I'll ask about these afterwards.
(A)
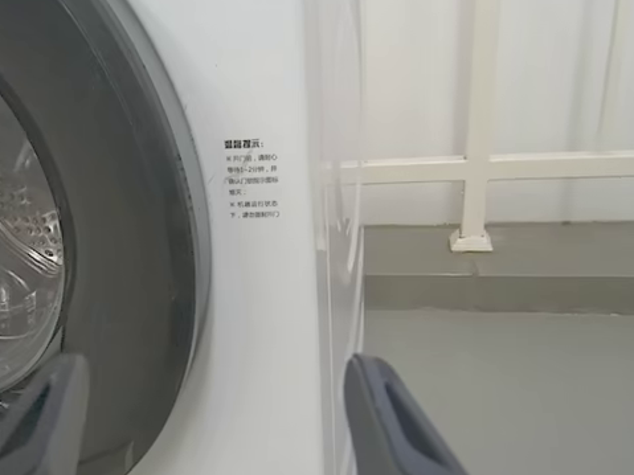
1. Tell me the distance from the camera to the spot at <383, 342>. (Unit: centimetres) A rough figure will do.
105 cm.
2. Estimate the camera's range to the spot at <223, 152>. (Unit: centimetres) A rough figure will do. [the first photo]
35 cm.
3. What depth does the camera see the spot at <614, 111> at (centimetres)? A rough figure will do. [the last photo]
109 cm.
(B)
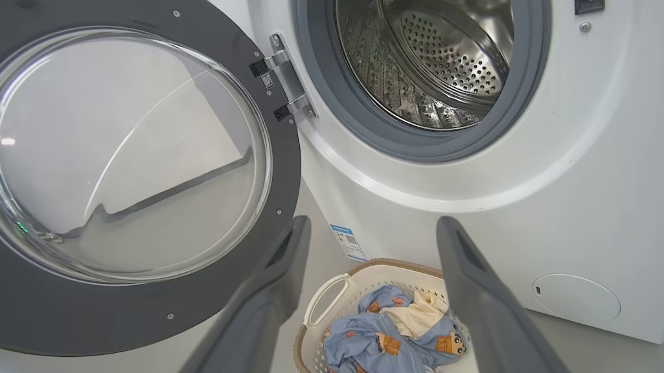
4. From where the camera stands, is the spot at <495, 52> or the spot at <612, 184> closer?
The spot at <612, 184>.
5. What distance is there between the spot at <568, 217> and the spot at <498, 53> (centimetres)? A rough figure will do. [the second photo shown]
38 cm.
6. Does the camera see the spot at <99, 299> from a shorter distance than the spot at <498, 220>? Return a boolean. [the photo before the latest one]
True
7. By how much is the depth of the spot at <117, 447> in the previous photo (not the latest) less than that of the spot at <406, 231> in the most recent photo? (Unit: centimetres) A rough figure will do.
15 cm.
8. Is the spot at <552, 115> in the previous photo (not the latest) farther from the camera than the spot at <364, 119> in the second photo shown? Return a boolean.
True
